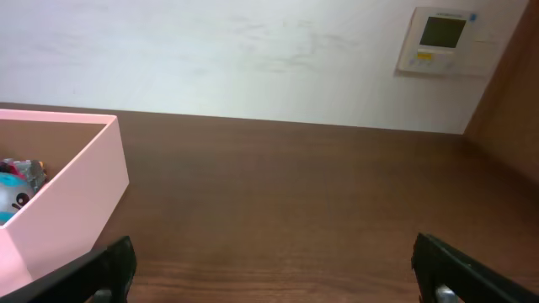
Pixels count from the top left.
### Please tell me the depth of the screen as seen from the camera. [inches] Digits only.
21.7

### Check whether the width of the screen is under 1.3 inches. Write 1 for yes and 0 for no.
0

